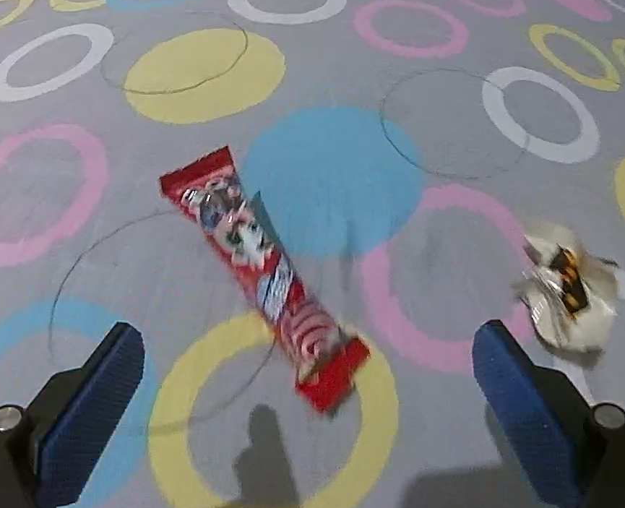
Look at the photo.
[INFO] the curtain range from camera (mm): curtain not found
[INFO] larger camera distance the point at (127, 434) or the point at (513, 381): point at (127, 434)
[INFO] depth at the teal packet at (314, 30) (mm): no teal packet in this image
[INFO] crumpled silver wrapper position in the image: (568, 288)
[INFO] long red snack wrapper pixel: (261, 280)
